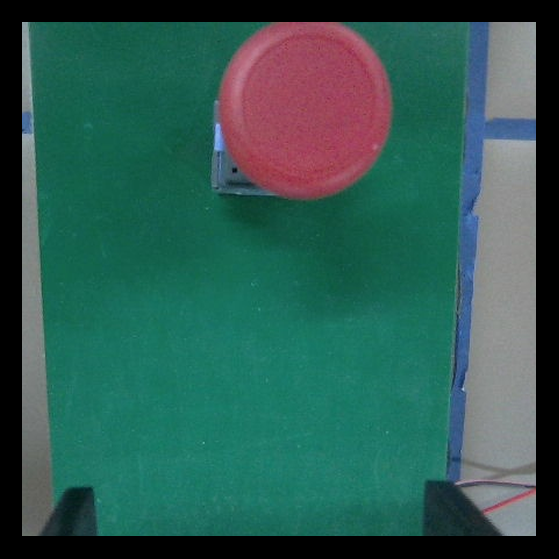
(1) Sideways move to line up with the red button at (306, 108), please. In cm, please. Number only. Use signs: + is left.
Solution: -1.0
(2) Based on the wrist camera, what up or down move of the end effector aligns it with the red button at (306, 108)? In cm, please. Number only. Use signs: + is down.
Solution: -10.7
